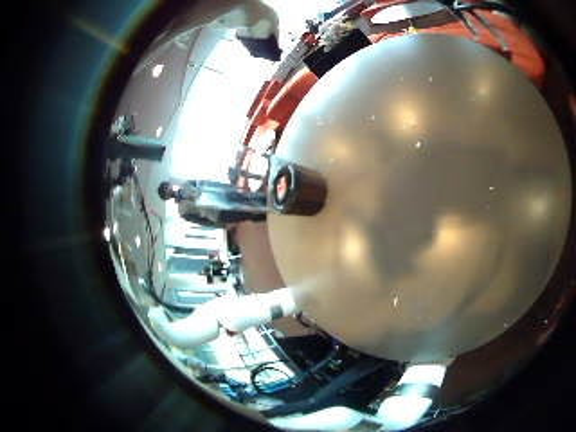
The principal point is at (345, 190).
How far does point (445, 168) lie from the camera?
0.570ft

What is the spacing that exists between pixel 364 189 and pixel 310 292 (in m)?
0.30

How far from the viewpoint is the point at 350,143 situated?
0.30 m

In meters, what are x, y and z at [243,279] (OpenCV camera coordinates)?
(-3.121, 2.746, 2.986)

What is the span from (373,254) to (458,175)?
18.7cm

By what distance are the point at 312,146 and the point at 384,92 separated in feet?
0.80

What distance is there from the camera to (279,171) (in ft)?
0.91

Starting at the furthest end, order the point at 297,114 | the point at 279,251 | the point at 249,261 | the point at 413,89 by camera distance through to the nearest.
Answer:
the point at 249,261
the point at 297,114
the point at 279,251
the point at 413,89

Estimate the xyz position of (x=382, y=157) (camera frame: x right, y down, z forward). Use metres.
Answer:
(0.068, -0.061, 0.242)

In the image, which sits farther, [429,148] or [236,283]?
[236,283]

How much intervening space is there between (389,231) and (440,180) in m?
0.11

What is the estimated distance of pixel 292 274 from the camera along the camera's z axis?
13.77 inches

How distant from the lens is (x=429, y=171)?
7.43 inches

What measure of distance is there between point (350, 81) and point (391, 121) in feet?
0.75

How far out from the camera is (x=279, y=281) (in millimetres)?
1720

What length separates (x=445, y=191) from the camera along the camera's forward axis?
0.17 metres

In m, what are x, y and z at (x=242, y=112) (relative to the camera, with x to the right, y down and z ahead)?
(-3.607, -2.706, 3.520)

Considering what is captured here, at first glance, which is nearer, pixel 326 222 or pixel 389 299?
pixel 389 299

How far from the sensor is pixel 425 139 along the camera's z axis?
7.75 inches

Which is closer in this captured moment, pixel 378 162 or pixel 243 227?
pixel 378 162

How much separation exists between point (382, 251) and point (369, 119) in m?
0.27

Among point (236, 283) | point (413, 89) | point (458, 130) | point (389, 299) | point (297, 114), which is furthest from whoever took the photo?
point (236, 283)

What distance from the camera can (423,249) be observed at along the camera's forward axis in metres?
0.17
